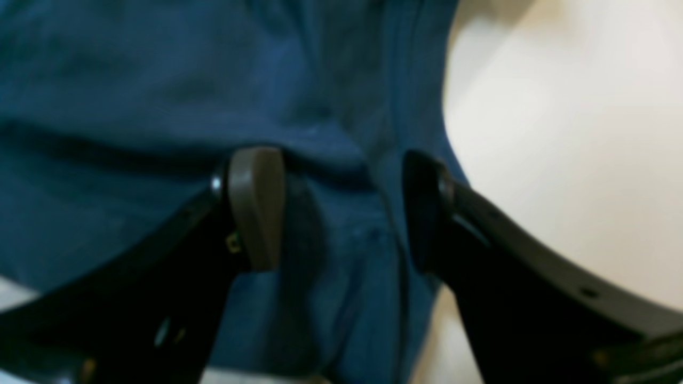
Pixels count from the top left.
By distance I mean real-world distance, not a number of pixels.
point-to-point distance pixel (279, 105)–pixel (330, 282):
2.9 inches
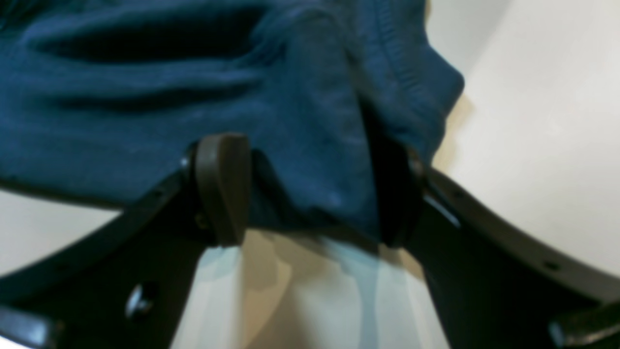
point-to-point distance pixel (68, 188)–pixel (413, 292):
6.1 inches
